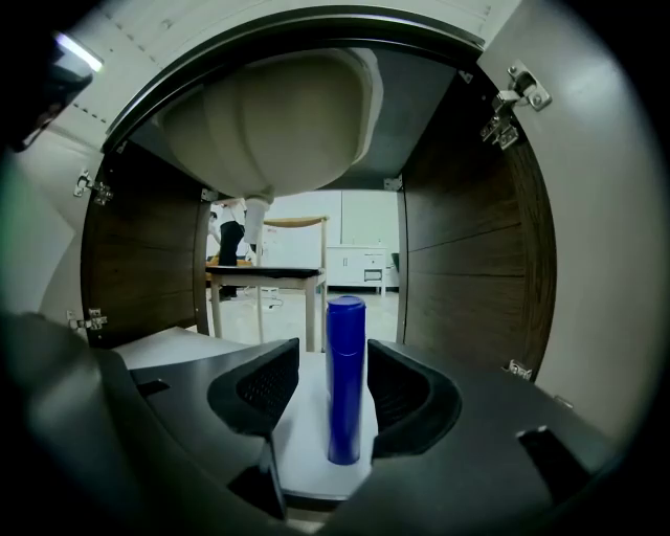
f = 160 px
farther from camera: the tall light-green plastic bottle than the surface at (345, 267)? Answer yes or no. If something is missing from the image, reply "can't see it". can't see it
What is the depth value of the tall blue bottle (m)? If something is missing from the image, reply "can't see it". 0.08 metres
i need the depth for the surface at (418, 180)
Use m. 0.34 metres
